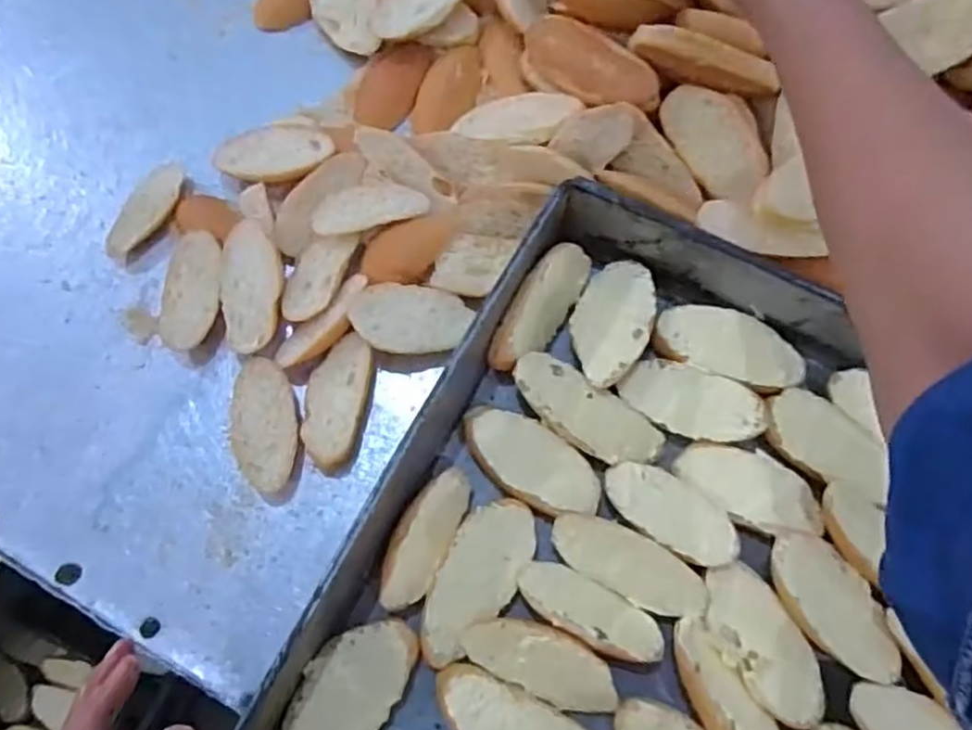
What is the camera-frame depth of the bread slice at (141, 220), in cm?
47.3
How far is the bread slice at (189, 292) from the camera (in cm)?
44.7
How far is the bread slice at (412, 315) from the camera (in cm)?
43.0
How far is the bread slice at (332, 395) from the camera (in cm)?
42.9
